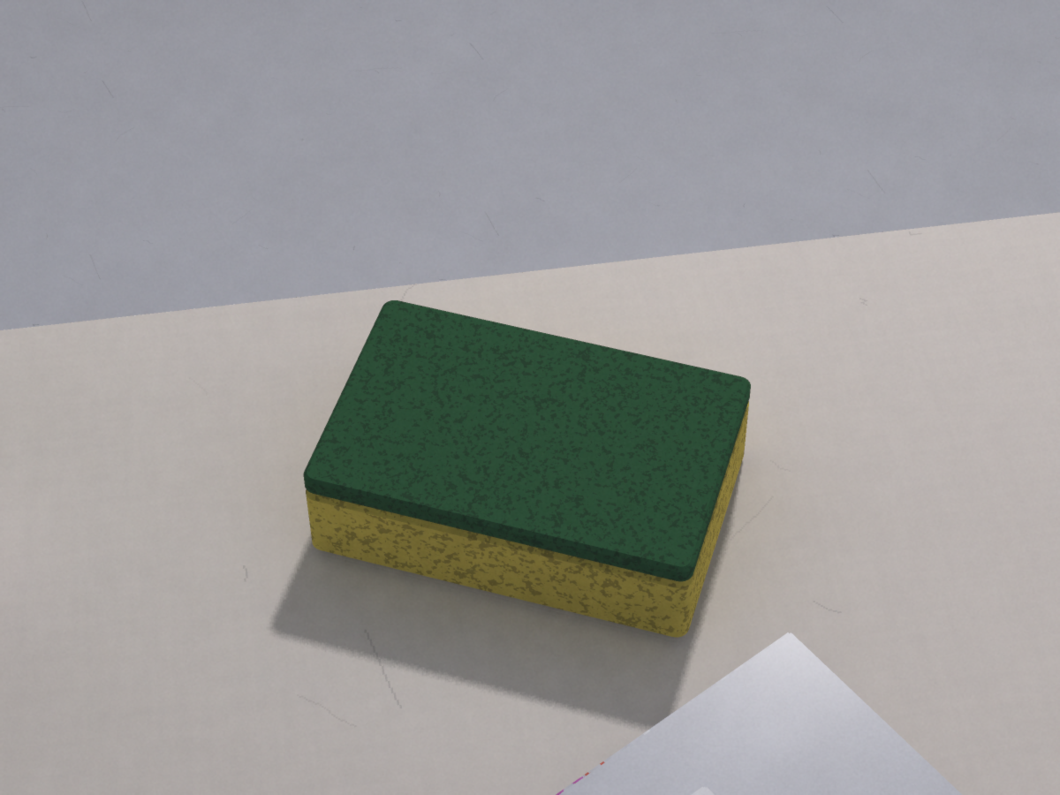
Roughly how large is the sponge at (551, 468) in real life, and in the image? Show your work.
Real size: about 10.8 cm
Edges: (331, 414), (725, 511)
Size in the image = sqrt((725 - 331)^2 + (511 - 414)^2) = 406 px
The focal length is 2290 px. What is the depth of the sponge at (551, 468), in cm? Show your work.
Depth = focal length * real size / size in the image = 2290 * 10.8 / 406 = 60.9 cm
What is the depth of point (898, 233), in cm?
69.5
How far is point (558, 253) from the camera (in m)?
1.625
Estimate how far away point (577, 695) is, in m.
0.587
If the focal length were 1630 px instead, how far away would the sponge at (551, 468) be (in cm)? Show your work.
Depth = focal length * real size / size in the image = 1630 * 10.8 / 406 = 43.4 cm
